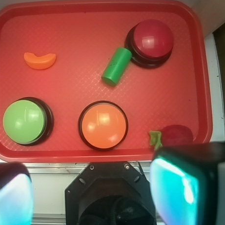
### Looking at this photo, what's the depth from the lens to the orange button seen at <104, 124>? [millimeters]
261 mm

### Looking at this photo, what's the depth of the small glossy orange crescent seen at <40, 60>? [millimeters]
280 mm

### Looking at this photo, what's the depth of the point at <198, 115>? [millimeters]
320 mm

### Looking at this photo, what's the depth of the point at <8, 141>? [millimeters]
271 mm

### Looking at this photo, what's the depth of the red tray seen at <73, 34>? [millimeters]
304 mm

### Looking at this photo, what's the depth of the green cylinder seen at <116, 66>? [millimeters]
278 mm

